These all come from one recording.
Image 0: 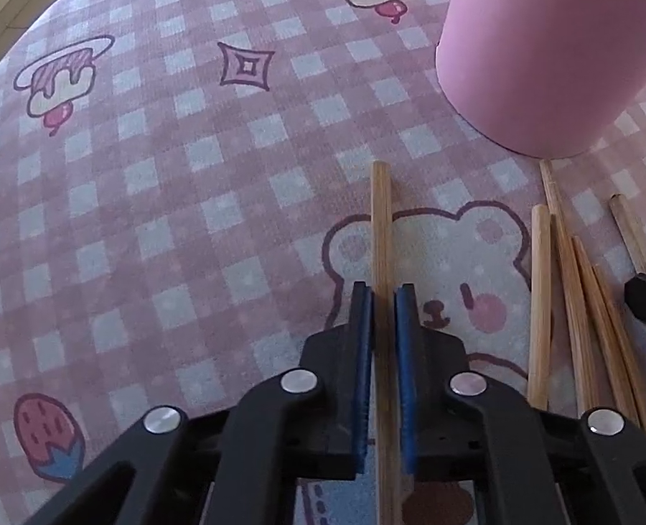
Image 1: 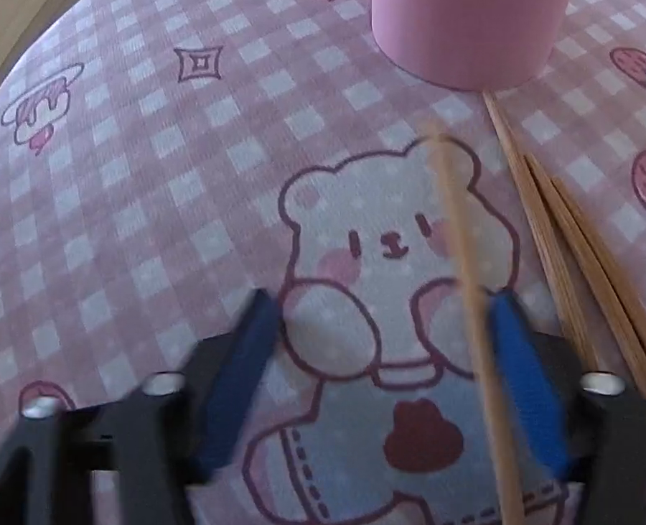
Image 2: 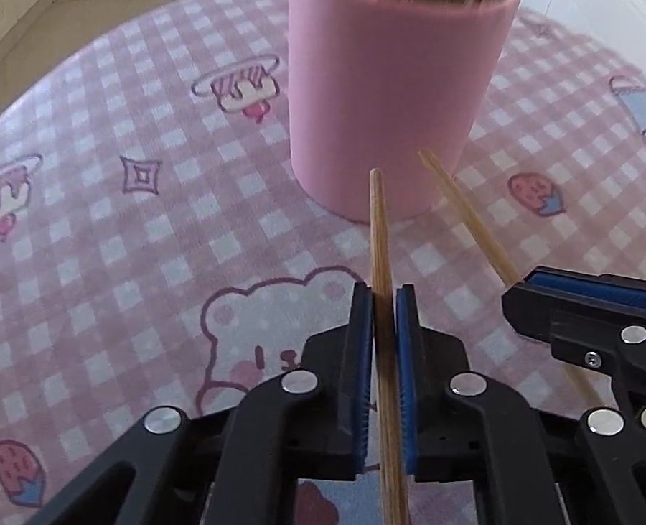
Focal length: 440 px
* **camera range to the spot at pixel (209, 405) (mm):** 156
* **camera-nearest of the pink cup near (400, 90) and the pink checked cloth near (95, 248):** pink cup
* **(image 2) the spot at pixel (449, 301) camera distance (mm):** 177
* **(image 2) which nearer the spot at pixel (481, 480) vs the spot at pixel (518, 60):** spot at pixel (481, 480)
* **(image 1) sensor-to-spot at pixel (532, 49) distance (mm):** 134
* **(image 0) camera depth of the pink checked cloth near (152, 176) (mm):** 143
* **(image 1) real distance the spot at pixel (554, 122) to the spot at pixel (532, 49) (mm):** 28
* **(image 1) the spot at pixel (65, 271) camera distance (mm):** 141
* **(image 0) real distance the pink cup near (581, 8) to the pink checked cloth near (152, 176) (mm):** 142
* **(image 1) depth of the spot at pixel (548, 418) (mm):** 74
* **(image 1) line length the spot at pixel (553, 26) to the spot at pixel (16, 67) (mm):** 272
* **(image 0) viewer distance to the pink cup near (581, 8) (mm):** 85
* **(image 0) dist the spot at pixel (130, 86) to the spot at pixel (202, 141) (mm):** 45
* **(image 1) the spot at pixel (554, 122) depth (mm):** 141
